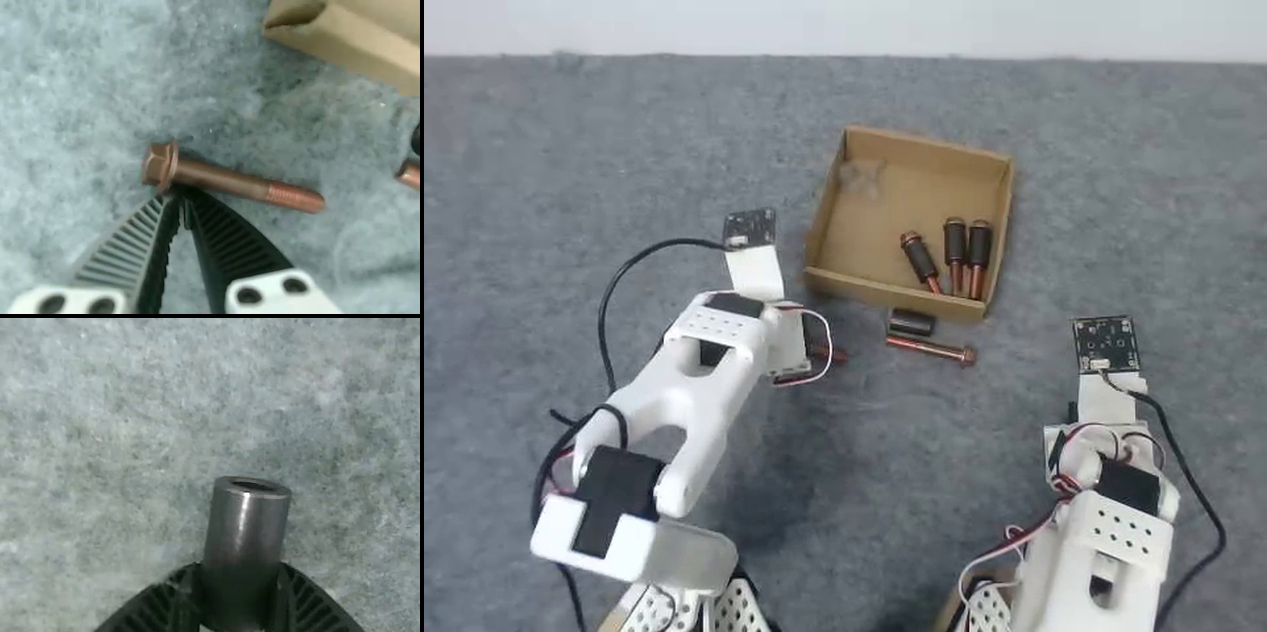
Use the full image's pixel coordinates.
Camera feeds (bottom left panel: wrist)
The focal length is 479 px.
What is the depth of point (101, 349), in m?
0.133
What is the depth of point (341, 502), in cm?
14.4
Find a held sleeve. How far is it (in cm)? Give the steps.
Position in the image: (245, 533)
Edges: (203, 550), (280, 561)
Size in pixels = sqrt((280 - 203)^2 + (561 - 550)^2) = 78 px
Actual size ≈ 2.0 cm
Depth = focal length * actual size / size in pixels = 479 * 2.0 / 78 = 12.3 cm
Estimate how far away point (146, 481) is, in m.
0.135
